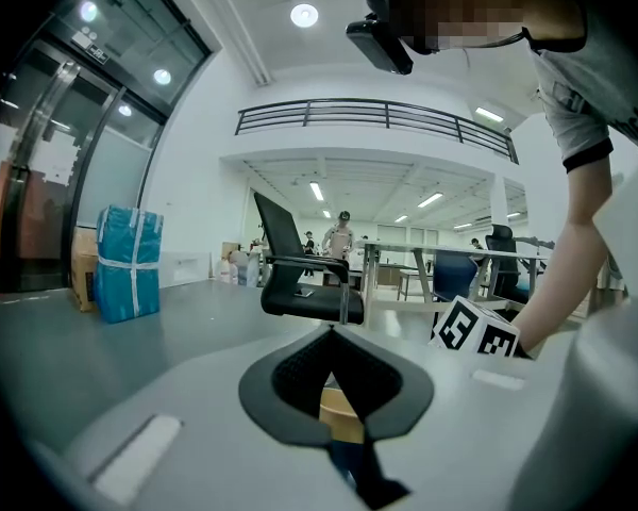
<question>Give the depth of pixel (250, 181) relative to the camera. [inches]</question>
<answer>131.4 in</answer>
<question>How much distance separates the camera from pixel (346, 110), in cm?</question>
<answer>223.1 cm</answer>
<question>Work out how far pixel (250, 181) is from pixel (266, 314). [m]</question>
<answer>3.068 m</answer>
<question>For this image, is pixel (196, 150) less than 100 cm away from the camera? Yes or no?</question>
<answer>no</answer>
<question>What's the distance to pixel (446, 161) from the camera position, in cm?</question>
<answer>189.7 cm</answer>
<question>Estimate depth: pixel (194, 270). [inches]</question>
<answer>84.4 in</answer>
